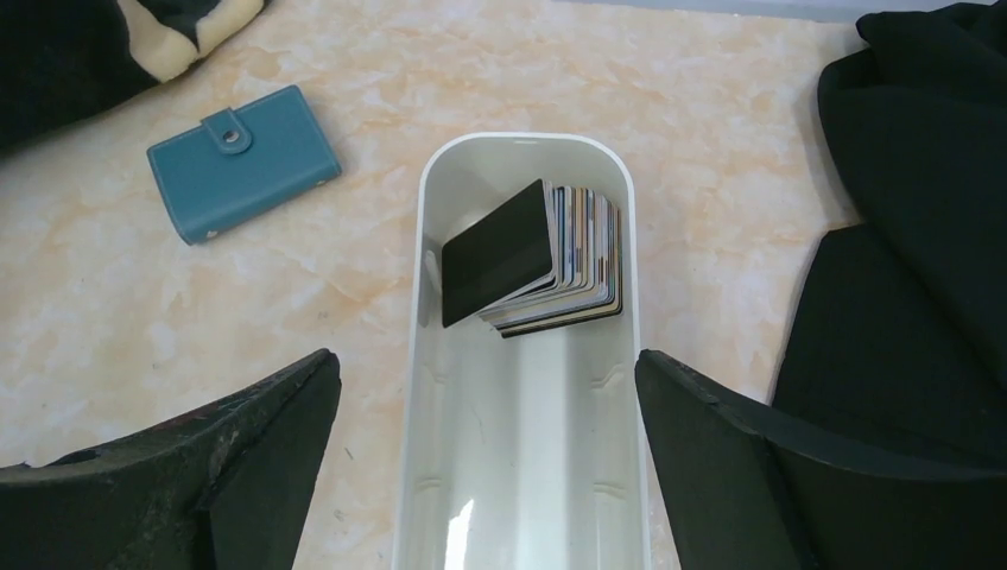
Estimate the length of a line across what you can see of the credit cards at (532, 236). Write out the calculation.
True size ≈ 8.1 cm
Endpoints: (532, 183), (532, 330)
Apparent size = 330 - 183 = 147 px
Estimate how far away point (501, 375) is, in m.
0.297
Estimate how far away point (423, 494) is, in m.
0.275
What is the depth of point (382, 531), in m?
0.271
